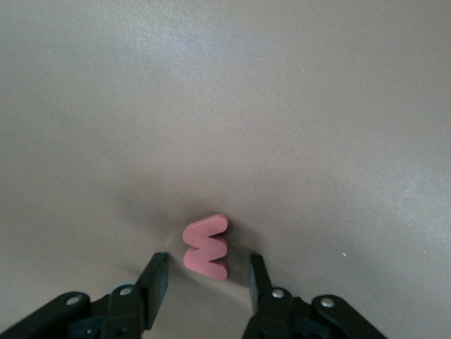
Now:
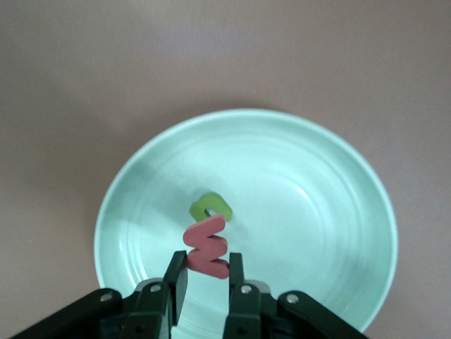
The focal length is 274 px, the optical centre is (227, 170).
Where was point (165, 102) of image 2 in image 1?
out of view
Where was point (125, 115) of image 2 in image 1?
out of view
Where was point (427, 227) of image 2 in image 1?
out of view
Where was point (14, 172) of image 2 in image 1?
out of view
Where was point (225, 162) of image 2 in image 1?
out of view
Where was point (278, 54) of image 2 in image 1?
out of view
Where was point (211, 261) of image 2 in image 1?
moved
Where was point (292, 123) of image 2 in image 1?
out of view
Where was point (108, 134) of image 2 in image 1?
out of view
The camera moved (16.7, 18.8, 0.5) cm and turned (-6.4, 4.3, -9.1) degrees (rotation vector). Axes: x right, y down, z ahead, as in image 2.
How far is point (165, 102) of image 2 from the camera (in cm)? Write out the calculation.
In image 1: out of view, so can't triangulate
Depth by eye ≈ 18.0 cm
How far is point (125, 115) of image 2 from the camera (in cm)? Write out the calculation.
In image 1: out of view, so can't triangulate
Depth by eye ≈ 18.1 cm
